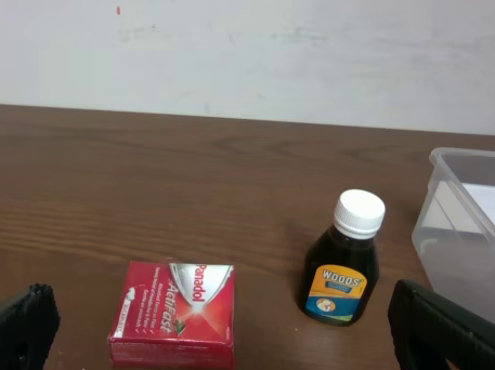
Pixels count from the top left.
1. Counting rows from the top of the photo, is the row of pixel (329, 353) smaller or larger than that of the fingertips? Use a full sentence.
The row number is larger for pixel (329, 353).
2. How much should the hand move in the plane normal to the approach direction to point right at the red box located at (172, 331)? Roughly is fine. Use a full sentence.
The sideways and vertical offset from the gripper's axis to the red box located at (172, 331) is 3 cm left and 13 cm down.
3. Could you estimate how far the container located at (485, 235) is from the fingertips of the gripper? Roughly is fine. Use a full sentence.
The container located at (485, 235) lies roughly 23 cm from the fingertips.
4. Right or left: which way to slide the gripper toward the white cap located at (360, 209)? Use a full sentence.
Measured against the claw, the white cap located at (360, 209) lies right.
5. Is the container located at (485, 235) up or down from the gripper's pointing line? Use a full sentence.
For pointing at the container located at (485, 235), the required vertical shift in the tool frame is down.
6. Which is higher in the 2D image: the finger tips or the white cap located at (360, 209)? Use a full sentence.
In the 2D image, the white cap located at (360, 209) appears higher than the finger tips.
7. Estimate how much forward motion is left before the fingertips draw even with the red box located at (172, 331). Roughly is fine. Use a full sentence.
The forward distance from the fingertips along the gripper's axis to the red box located at (172, 331) is 10 cm.
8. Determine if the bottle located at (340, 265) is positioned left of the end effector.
No
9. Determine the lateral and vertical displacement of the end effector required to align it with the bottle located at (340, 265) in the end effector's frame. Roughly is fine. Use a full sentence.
To line the gripper up with the bottle located at (340, 265) in its own frame, it should move 9 cm right and 9 cm down.
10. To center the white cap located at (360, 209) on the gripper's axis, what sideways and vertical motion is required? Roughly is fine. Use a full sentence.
The alignment correction needed for the white cap located at (360, 209) in the tool frame is 10 cm right and 5 cm down.
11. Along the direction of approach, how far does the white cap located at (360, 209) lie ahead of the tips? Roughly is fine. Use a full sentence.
Along the gripper's pointing direction, the white cap located at (360, 209) lies ahead of the fingertips by 13 cm.
